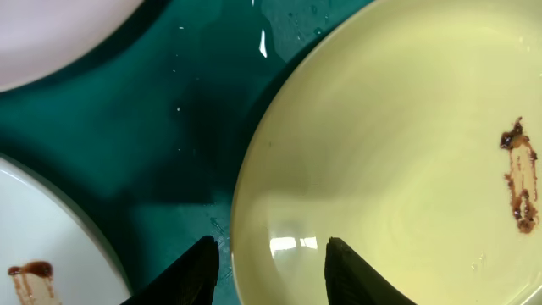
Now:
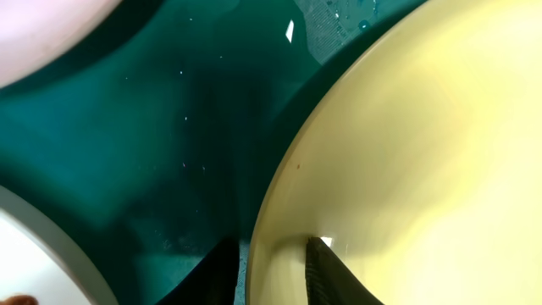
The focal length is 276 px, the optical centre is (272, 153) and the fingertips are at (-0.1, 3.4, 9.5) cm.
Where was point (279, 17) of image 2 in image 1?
[251, 26]
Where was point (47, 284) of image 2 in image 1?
[59, 248]
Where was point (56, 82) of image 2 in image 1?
[73, 79]
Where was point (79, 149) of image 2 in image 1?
[91, 135]
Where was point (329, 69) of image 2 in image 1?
[290, 65]
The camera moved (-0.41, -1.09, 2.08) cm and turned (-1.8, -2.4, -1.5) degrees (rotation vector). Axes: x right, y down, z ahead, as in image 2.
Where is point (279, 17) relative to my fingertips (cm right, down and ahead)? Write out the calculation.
Same point in image 1: (251, 26)
Lens distortion: small
Without the rotation = (251, 26) rotated by (1.8, 2.4, 1.5) degrees = (266, 15)
Disparity in x = 266 - 279 = -13 px
Pixels from centre = 266 - 272 = -6 px
Depth = (focal length · move right - pixels from centre · move ahead) / disparity = (276 · (-0.41) - (-6) · 2.08) / (-13) = (-113.16 - (-12.48)) / (-13) = -100.68 / (-13) = 7.7 cm
Right of the camera = (x - centre x) · depth / focal length = (279 - 272) · 7.7 / 276 = 0.2 cm
Down from the camera = (y - centre y) · depth / focal length = (17 - 153) · 7.7 / 276 = -3.8 cm
Offset = (right, down, depth) - fingertips = (0.2, -3.8, 7.7) - (-0.1, 3.4, 9.5) = (0.3, -7.2, -1.8) cm
Would closing now pinch that exact spot? no
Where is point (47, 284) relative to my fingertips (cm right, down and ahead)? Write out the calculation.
Same point in image 1: (59, 248)
Lens distortion: small
Without the rotation = (59, 248) rotated by (1.8, 2.4, 1.5) degrees = (77, 230)
Disparity in y = 230 - 284 = -54 px
Pixels from centre = 230 - 153 = 77 px
Depth = (focal length · move down - pixels from centre · move ahead) / disparity = (276 · (-1.09) - 77 · 2.08) / (-54) = (-300.84 - 160.16) / (-54) = -461 / (-54) = 8.5 cm
Right of the camera = (x - centre x) · depth / focal length = (47 - 272) · 8.5 / 276 = -6.9 cm
Down from the camera = (y - centre y) · depth / focal length = (284 - 153) · 8.5 / 276 = 4.0 cm
Offset = (right, down, depth) - fingertips = (-6.9, 4.0, 8.5) - (-0.1, 3.4, 9.5) = (-6.8, 0.6, -1.0) cm
Would closing now pinch that exact spot? no
